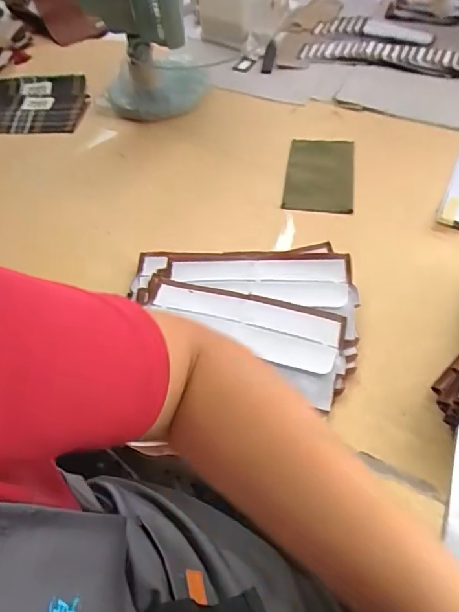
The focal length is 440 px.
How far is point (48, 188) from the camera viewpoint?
0.920 metres

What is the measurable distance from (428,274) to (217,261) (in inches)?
10.95

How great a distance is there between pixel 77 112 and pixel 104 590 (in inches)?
35.29

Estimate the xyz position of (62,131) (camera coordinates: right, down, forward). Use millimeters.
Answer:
(-331, -346, 880)

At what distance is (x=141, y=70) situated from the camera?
2.701ft

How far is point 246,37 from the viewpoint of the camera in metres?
0.945

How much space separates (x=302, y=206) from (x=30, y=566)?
617 millimetres

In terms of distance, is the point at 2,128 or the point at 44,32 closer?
the point at 2,128

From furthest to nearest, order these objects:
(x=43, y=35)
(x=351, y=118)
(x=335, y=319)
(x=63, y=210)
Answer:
(x=43, y=35)
(x=63, y=210)
(x=351, y=118)
(x=335, y=319)

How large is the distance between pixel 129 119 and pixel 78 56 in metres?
0.348

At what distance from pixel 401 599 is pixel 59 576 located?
144 millimetres

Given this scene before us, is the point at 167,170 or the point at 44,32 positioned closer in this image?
the point at 167,170

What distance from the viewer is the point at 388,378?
49.7cm

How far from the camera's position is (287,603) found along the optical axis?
1.380 ft

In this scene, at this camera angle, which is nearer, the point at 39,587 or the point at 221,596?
the point at 39,587

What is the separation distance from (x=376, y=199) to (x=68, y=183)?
0.629 meters

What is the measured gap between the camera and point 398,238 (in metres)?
0.607

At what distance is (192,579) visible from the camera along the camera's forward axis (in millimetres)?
384

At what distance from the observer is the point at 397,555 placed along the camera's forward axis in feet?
0.633

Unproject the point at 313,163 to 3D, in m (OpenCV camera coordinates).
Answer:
(0.142, -0.240, 0.743)

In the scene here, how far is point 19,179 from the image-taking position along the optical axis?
91.6 centimetres

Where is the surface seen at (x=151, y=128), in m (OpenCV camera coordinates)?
(-0.150, -0.341, 0.850)

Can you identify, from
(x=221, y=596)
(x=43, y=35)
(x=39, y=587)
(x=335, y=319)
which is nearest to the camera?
(x=39, y=587)
